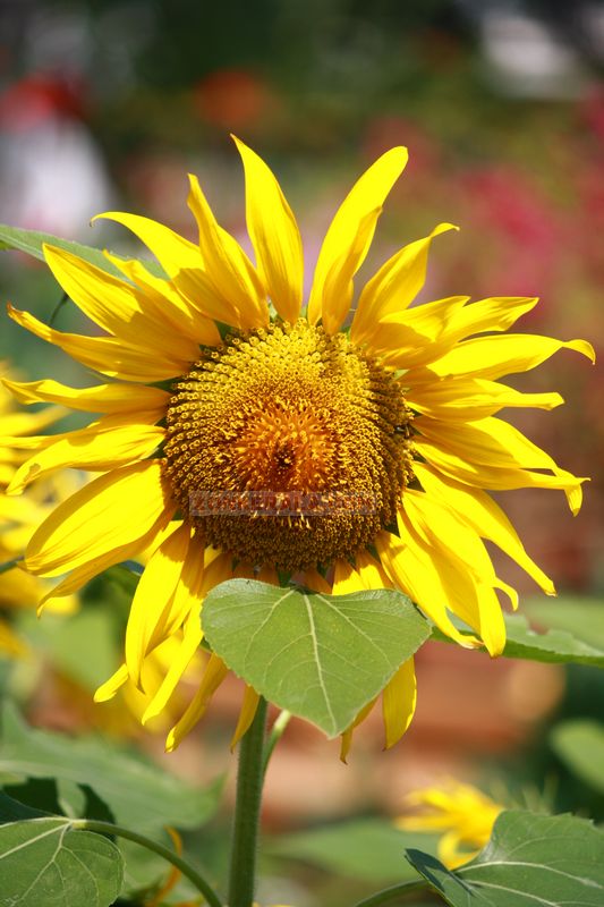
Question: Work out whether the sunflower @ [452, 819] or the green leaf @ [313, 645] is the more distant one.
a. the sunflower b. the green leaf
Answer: a. the sunflower

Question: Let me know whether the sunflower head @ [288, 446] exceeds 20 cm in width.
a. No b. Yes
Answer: a. No

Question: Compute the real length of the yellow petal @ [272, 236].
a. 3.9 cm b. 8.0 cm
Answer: b. 8.0 cm

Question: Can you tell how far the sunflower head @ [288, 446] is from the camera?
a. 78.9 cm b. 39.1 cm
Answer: a. 78.9 cm

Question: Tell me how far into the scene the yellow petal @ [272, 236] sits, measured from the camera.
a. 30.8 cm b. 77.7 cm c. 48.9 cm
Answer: b. 77.7 cm

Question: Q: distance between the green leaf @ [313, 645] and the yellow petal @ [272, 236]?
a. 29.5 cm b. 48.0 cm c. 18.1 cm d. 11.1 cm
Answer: c. 18.1 cm

